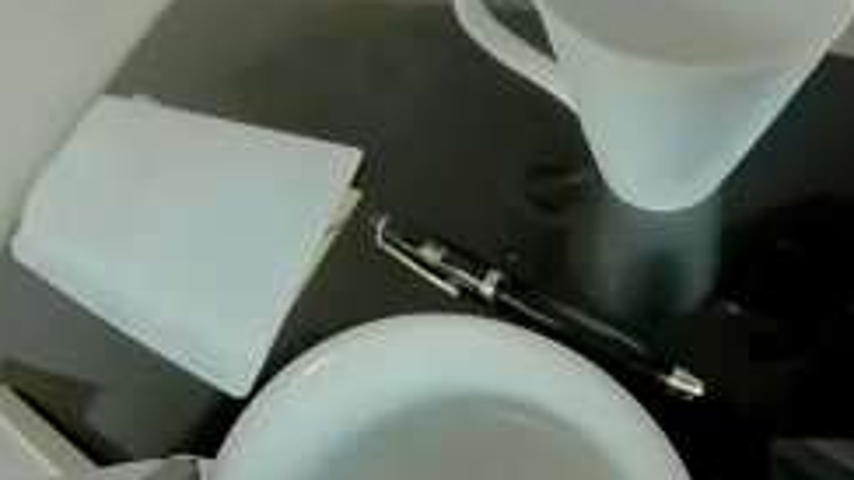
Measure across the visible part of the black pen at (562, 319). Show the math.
Real size ≈ 14.5 cm
Edges: (375, 234), (703, 383)
Apparent size = √((703 − 375)² + (383 − 234)²) = 360 px
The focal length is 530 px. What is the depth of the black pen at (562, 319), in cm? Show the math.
Depth = focal length × real size ÷ apparent size = 530 × 14.5 ÷ 360 = 21.3 cm
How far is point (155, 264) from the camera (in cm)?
24.4
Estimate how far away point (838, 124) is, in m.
0.21
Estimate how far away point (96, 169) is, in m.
0.29
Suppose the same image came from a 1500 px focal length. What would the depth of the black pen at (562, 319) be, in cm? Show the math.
Depth = focal length × real size ÷ apparent size = 1500 × 14.5 ÷ 360 = 60.4 cm
